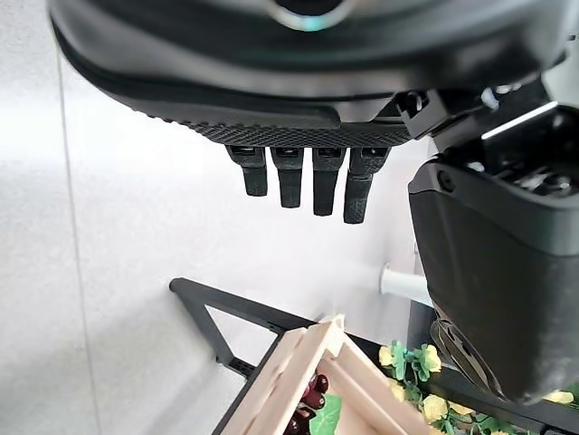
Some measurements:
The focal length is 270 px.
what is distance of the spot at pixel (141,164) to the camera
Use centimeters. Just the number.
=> 52.6
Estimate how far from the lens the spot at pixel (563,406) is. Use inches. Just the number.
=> 12.2
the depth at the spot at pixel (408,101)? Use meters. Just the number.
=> 0.061
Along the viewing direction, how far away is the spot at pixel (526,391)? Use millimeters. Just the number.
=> 80
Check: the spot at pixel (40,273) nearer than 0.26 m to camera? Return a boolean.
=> False
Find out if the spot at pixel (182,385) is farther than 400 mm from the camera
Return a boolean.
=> True
